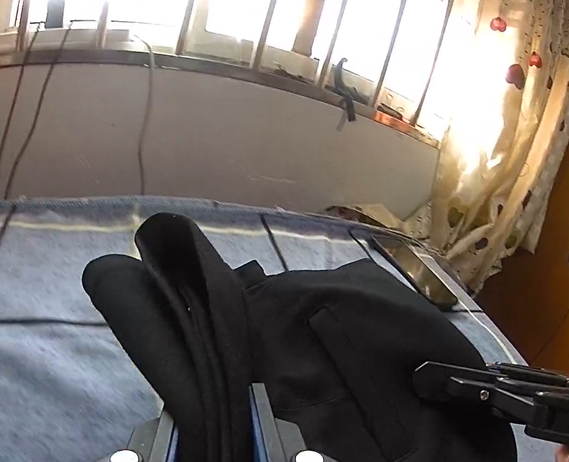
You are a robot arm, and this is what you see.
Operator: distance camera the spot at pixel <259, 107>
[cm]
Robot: 62.8 cm.
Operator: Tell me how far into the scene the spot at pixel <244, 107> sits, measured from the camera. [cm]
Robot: 61.6 cm.
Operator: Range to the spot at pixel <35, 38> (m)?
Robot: 0.402 m.
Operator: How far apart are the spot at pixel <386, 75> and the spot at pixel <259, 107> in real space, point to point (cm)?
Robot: 31.9 cm.
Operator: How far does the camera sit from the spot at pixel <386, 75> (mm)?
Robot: 711 mm.
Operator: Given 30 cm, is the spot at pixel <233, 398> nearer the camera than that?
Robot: Yep.
